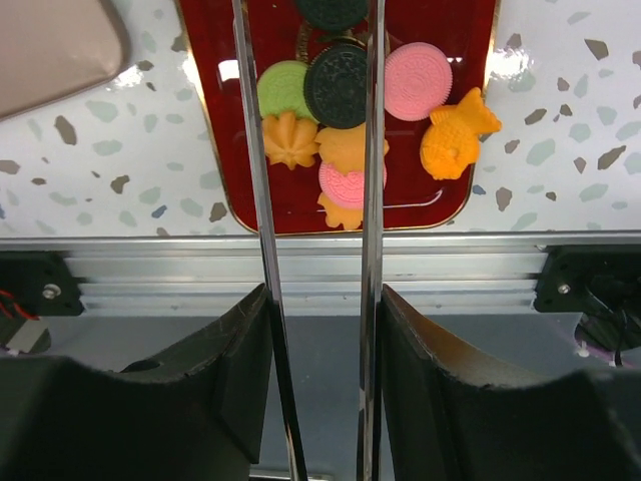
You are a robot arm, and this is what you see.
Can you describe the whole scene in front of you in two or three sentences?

I'm looking down at a speckled white surface with a dark red, gold-rimmed tray on it, holding black, pink, green and orange pieces, some of them round and some in decorative shapes. A plain beige-pink object sits at the upper left, and a silvery metal rail runs along the edge of the surface. My black gripper, with two long thin metal fingers, reaches up from the bottom over the tray.

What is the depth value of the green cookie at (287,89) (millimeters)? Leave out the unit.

236

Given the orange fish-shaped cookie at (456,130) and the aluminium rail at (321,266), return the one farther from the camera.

aluminium rail

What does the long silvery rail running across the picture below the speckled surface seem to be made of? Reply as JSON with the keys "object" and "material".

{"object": "long silvery rail", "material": "metal, probably aluminium"}

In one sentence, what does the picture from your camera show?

My gripper is held over a red tray with a gold-coloured rim, which holds colourful round and shaped pieces that look like cookies.

